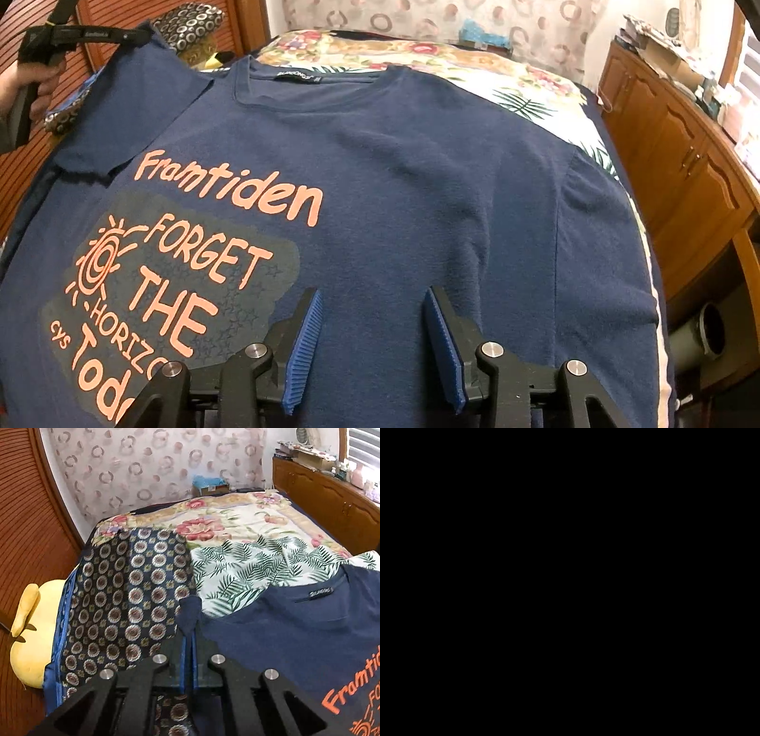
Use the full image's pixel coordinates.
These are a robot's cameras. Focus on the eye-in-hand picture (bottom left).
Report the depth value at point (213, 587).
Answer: Roughly 53.3 centimetres from the viewpoint.
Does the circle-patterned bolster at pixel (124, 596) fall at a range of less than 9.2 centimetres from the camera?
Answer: No.
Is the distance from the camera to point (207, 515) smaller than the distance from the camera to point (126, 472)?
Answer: Yes.
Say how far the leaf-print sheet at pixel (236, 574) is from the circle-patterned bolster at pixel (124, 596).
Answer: About 45.5 centimetres apart.
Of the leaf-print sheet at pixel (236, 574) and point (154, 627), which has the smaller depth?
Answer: The nearer one is point (154, 627).
